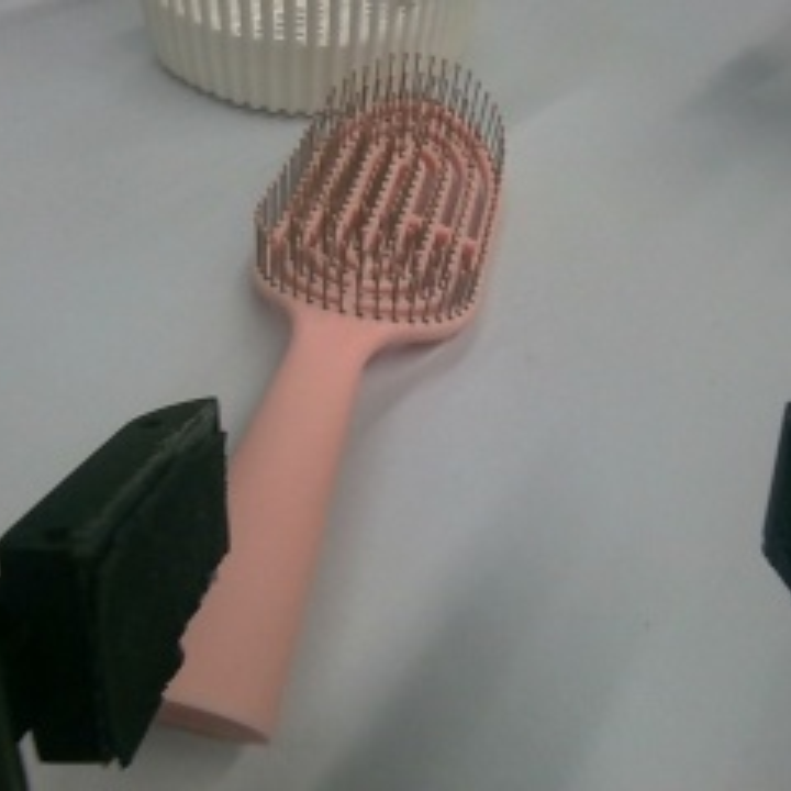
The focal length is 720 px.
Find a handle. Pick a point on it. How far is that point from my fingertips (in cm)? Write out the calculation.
Where the fingertips would meet: at (496, 443), depth: about 11.4 cm
Handle: at (222, 693), depth: about 13.0 cm
Ahead = object depth - fingertip depth = 13.0 - 11.4 = 1.6 cm
Right of the fingertips: about -4.8 cm
Down from the fingertips: about 4.7 cm
Distance = sqrt(ahead^2 + right^2 + down^2) = sqrt(1.6^2 + (-4.8)^2 + 4.7^2) = 6.9 cm
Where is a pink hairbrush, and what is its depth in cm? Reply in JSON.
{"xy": [380, 205], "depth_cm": 24.2}
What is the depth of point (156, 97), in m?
0.286
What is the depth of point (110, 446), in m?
0.082
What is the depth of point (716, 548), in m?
0.194
